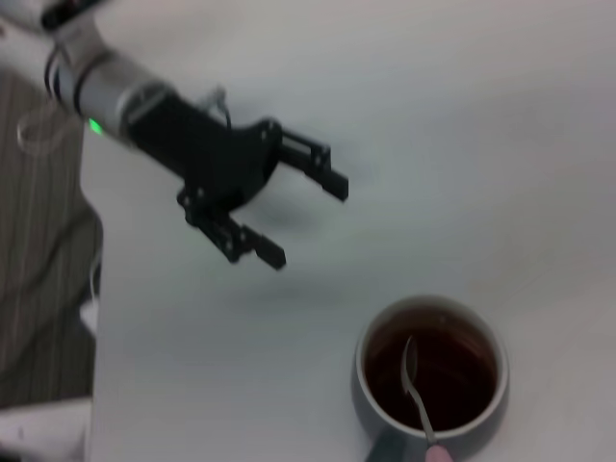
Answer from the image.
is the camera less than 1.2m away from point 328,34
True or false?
True.
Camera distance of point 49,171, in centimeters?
Approx. 144.2cm.
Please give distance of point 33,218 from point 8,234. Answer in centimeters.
Approx. 6.6cm.
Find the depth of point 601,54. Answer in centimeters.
Approx. 51.0cm.
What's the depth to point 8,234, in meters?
Approx. 1.369m.
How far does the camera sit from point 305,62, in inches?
Approx. 21.8in.
